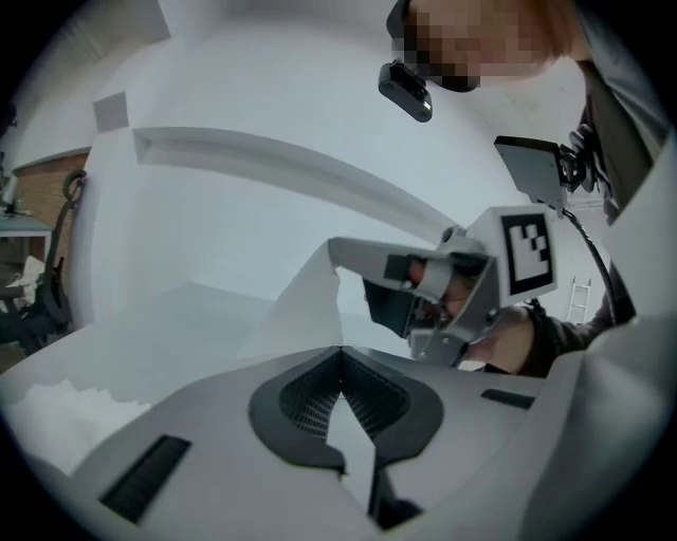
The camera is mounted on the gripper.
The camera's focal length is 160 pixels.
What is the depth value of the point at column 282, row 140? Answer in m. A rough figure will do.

Roughly 0.56 metres

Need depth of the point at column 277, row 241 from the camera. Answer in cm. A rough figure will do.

Roughly 77 centimetres

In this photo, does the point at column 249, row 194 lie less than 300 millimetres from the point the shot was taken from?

No

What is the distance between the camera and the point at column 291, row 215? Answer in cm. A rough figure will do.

Roughly 78 centimetres

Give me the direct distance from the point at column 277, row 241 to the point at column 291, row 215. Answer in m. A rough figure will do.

Roughly 0.15 metres

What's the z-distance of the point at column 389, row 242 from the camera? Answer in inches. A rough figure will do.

Roughly 38 inches

